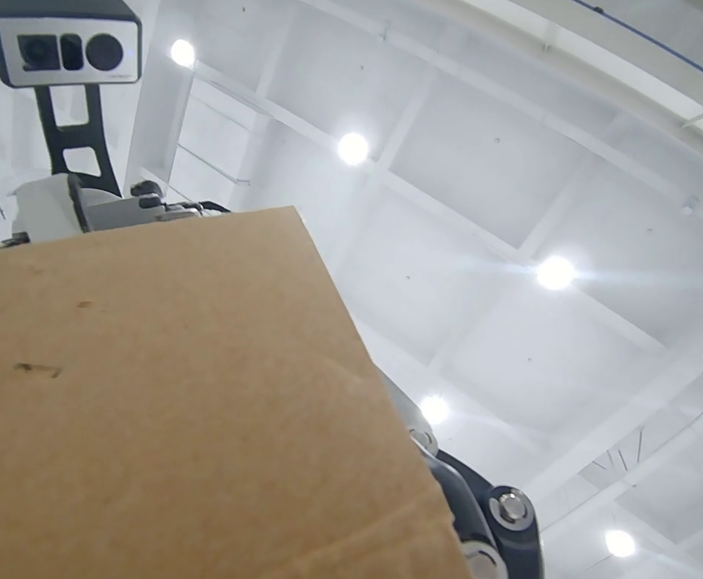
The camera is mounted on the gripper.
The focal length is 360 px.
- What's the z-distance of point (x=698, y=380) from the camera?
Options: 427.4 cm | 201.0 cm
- 427.4 cm
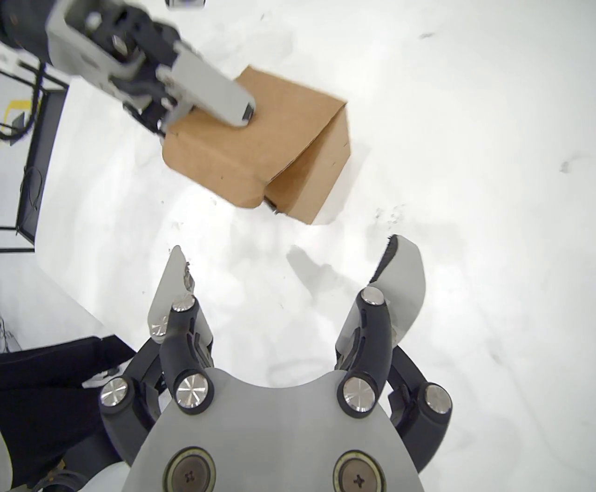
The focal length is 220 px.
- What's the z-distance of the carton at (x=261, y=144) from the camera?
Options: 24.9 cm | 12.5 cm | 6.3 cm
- 12.5 cm
